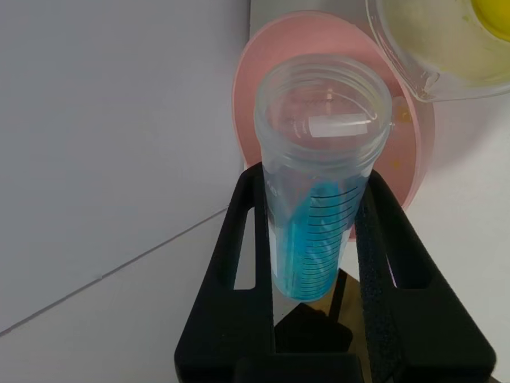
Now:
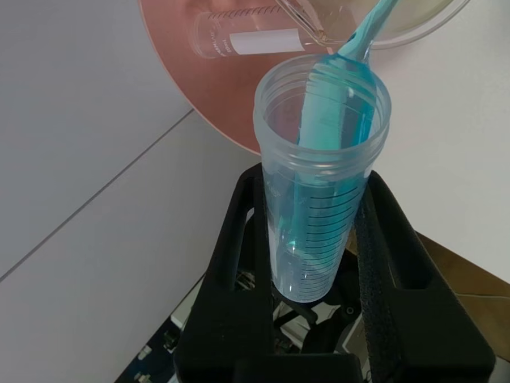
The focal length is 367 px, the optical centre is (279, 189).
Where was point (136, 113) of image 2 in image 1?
[192, 190]
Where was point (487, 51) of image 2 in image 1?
out of view
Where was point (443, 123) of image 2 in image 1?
[505, 229]
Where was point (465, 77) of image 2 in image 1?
out of view
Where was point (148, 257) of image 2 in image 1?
[157, 350]
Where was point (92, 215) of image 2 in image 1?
[120, 283]
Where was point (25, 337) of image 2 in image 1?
out of view
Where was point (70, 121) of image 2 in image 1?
[135, 182]
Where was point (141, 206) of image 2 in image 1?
[168, 289]
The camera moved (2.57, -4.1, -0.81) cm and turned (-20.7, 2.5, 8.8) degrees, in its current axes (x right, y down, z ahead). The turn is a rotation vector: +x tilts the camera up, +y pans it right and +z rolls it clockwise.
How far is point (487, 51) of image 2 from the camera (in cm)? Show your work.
In image 1: out of view, so can't triangulate
Depth ~ 20.5 cm
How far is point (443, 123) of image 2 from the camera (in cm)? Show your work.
In image 1: (505, 229)
Lens distortion: small
Without the rotation = (505, 229) rotated by (20.7, -2.5, -8.8) degrees = (486, 60)
Parallax in y = 60 - 123 = -63 px
Pixels from centre = 60 - 189 = -129 px
Depth = (focal length * move down - pixels from centre * move ahead) / parallax = (367 * (-4.1) - (-129) * (-0.81)) / (-63) = (-1504.7 - 104.49) / (-63) = -1609.19 / (-63) = 25.5 cm
